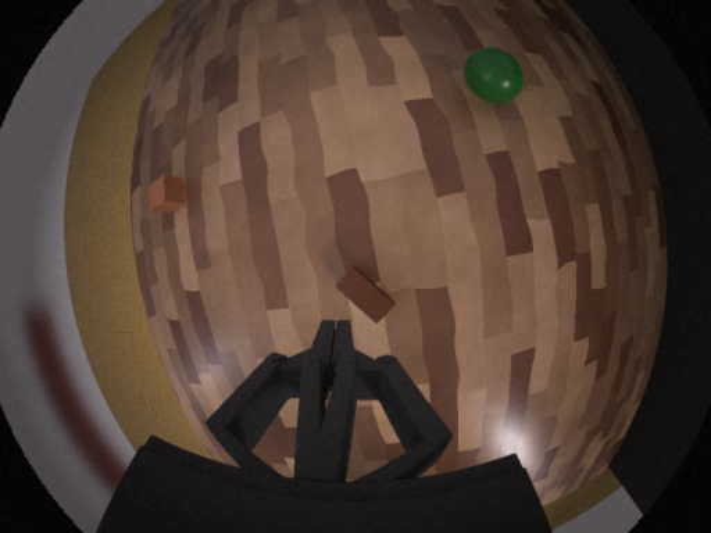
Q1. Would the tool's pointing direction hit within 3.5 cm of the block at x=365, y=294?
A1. yep

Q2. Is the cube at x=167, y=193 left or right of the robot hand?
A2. left

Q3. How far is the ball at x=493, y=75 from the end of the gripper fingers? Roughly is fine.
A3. 22 cm

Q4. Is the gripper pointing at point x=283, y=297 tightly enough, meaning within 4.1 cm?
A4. nope

